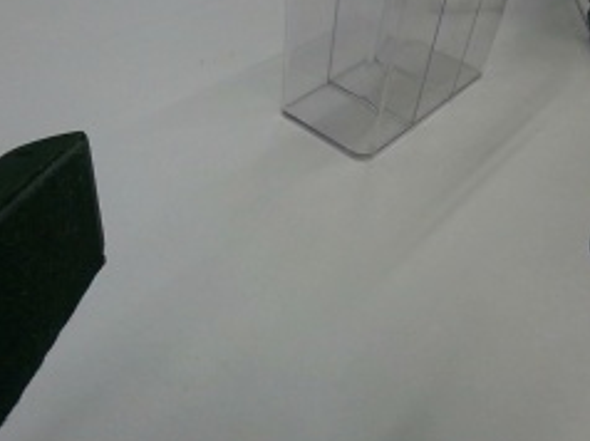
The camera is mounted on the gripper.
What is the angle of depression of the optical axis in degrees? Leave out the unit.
47
